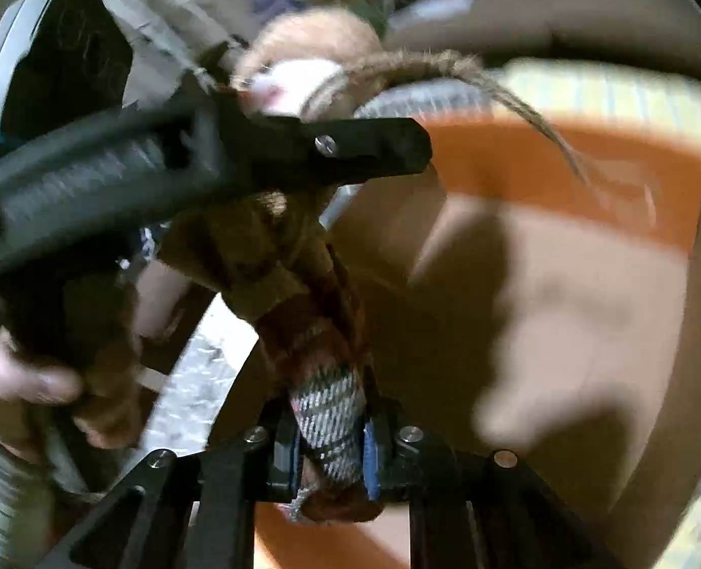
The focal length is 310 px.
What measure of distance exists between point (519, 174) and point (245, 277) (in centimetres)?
20.9

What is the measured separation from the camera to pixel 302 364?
0.276ft

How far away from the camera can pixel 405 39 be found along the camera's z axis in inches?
31.14

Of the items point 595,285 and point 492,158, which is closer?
point 595,285

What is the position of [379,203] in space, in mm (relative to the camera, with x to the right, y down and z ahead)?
(21, -59, 223)

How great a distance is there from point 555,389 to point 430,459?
0.461 feet

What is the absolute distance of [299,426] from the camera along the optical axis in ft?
0.274

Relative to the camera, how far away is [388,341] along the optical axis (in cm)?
24.6

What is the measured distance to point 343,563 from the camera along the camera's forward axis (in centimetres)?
14.2

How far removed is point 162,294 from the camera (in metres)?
0.796

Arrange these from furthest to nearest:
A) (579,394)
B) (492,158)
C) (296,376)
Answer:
(492,158)
(579,394)
(296,376)

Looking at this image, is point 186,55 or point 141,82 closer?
point 186,55

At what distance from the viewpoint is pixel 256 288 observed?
8.7 cm

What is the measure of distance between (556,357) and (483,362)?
0.167 feet

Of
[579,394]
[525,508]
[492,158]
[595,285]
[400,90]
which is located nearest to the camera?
[525,508]

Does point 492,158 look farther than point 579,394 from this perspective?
Yes

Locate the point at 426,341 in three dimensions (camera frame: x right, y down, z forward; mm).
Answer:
(57, 42, 226)

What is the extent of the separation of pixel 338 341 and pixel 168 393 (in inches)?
19.11

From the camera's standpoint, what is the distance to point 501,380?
0.586ft

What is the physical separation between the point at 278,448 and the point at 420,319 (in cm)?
18.2

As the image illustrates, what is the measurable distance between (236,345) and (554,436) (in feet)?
1.188

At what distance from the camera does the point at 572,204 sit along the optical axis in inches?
7.22

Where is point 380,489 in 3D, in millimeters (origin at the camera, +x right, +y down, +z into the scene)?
(8, 48, 62)
